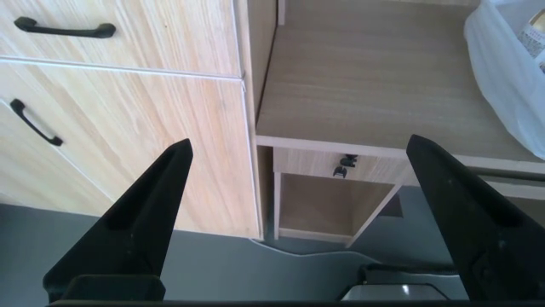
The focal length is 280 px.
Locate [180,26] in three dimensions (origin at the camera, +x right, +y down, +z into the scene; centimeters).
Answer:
(-11.0, -15.8, 33.2)

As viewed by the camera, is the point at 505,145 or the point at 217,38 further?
the point at 505,145

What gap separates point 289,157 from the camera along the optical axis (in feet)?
1.803

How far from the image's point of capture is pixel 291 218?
101.8 cm

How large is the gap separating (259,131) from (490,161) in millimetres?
388

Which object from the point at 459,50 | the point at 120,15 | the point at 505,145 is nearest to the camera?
the point at 120,15

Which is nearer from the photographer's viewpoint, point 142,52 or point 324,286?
point 142,52

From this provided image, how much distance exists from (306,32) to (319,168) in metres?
0.314

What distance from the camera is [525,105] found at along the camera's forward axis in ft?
1.399

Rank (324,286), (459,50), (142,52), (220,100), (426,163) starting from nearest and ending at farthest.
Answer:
(426,163) < (142,52) < (220,100) < (459,50) < (324,286)

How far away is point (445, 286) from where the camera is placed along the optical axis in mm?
1006

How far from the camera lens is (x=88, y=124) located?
52.3cm

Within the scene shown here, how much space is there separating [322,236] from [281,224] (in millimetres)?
163

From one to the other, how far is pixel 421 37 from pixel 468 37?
0.371 ft

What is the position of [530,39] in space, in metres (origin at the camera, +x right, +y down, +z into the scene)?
(0.425, -0.198, 0.463)

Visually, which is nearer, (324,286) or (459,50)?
(459,50)

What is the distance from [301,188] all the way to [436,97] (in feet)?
2.068

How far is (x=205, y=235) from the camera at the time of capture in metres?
1.110

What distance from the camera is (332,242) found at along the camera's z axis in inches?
43.18

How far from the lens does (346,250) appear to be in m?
1.080

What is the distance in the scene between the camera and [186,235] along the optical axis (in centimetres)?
111.0

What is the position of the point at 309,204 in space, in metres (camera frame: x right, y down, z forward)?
(0.138, 0.167, 1.052)

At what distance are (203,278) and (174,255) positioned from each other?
0.145 m
